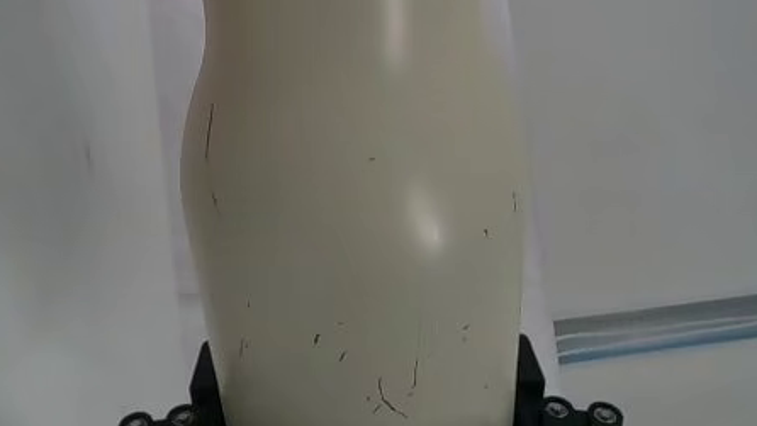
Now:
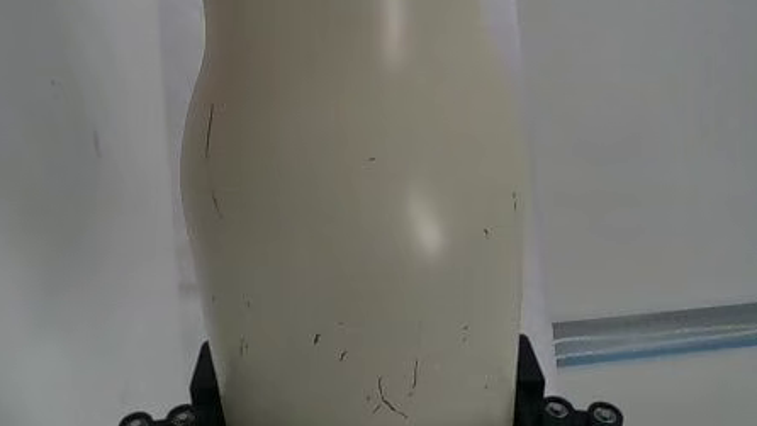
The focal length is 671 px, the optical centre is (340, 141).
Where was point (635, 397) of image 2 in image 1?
[636, 395]
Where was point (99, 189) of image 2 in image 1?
[91, 200]
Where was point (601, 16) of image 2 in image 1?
[594, 12]
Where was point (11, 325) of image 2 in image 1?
[2, 339]
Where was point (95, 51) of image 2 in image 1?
[85, 63]
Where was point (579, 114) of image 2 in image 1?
[574, 111]
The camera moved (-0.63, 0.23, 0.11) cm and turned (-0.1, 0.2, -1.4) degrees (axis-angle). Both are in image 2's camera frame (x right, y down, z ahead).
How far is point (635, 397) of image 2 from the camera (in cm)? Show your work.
In image 1: (636, 395)
Lens distortion: small
With the camera's turn undone = (636, 395) rotated by (0.1, -0.2, 1.4) degrees = (627, 400)
Parallax in x = 627 − 635 = -8 px, too small to triangulate
Depth by eye ≈ 75.8 cm
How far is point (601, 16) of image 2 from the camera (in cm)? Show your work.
In image 1: (594, 12)
Lens distortion: small
With the camera's turn undone = (594, 12) rotated by (0.1, -0.2, 1.4) degrees = (594, 17)
Parallax in x = 594 − 601 = -7 px, too small to triangulate
Depth by eye ≈ 68.1 cm
